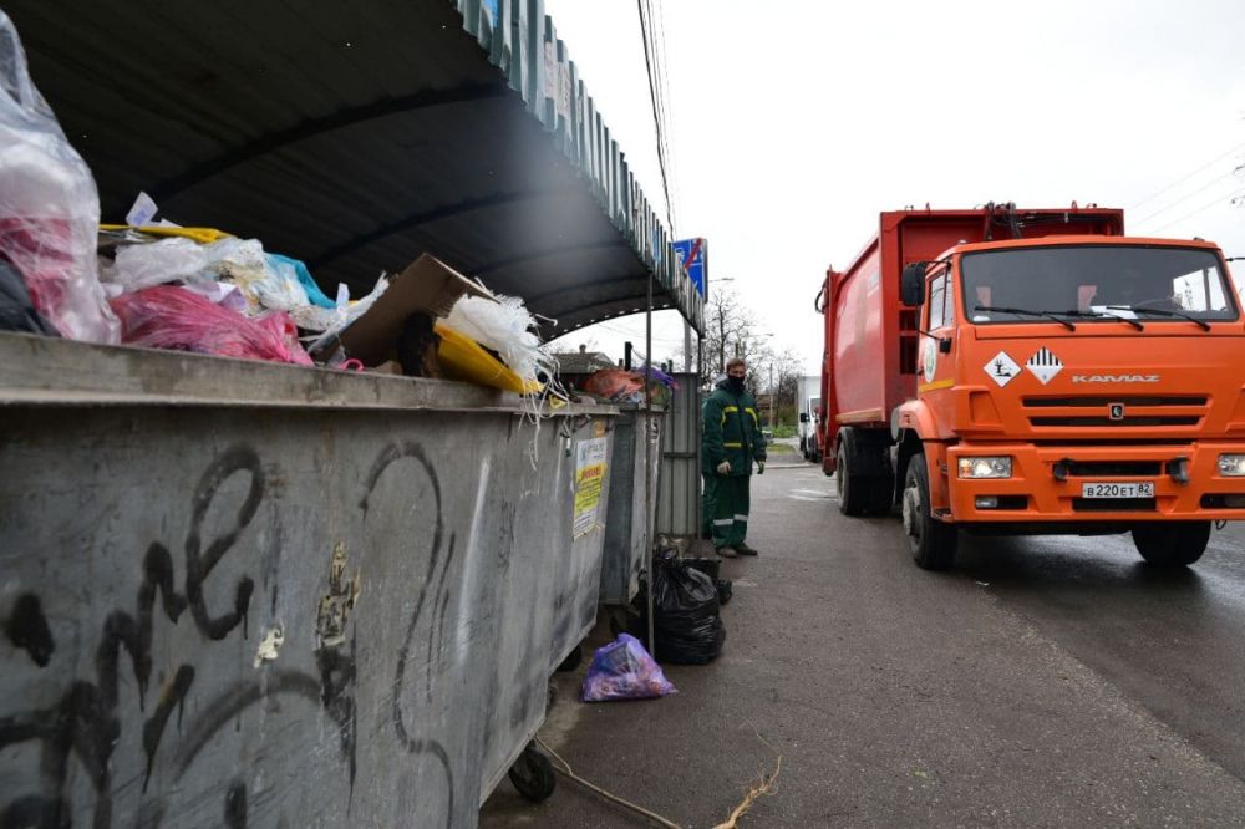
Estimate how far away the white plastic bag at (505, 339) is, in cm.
211.1
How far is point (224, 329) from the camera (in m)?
1.400
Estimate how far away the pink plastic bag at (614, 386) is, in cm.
514.8
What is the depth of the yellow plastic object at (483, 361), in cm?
202.5
